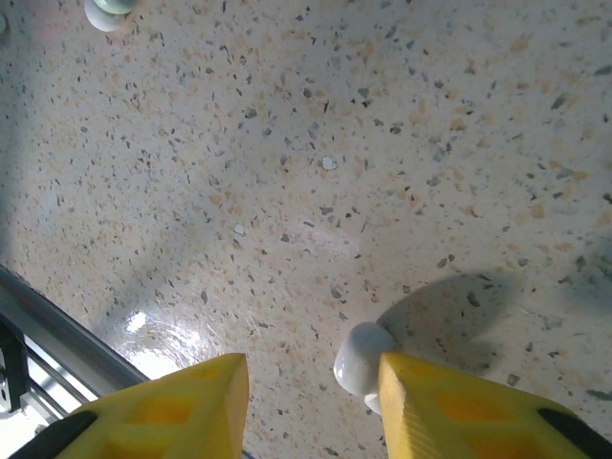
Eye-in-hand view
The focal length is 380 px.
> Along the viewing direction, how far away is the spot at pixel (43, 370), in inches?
approx. 9.8 in
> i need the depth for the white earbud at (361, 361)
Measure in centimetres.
approx. 10.3 cm
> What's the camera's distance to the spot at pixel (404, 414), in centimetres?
approx. 7.1 cm
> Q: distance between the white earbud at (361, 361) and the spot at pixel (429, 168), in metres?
approx. 0.055 m
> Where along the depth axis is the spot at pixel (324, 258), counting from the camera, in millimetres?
approx. 113 mm
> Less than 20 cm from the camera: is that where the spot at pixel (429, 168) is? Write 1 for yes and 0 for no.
1
